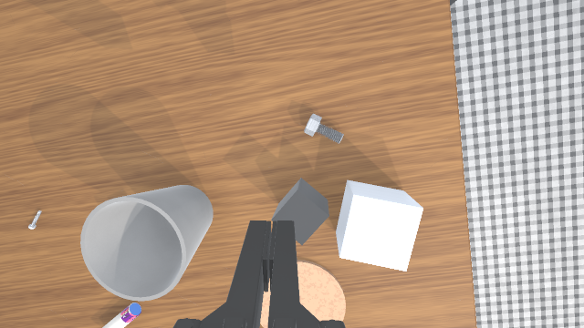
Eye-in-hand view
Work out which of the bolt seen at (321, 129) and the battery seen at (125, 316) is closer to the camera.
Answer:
The bolt
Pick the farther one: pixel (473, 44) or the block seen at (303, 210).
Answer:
Pixel (473, 44)
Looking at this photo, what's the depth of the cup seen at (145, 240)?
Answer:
252 millimeters
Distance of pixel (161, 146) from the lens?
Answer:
269 millimeters
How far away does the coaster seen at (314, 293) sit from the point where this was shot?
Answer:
276 millimeters
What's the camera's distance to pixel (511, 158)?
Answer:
931 millimeters
